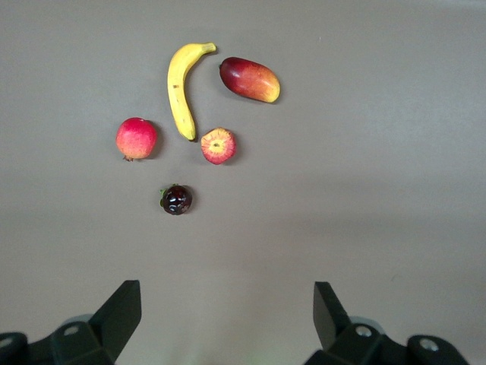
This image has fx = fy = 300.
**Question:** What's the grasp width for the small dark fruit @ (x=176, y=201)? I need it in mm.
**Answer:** 60 millimetres

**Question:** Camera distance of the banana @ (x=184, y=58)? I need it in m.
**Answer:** 0.558 metres

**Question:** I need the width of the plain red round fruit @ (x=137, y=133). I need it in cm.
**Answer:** 7.6 centimetres

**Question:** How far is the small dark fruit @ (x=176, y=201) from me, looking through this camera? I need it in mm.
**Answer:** 583 millimetres

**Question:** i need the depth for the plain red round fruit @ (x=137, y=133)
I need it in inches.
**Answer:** 21.8 inches

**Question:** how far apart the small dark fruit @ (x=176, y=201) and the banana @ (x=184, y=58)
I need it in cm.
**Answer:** 27.4 centimetres

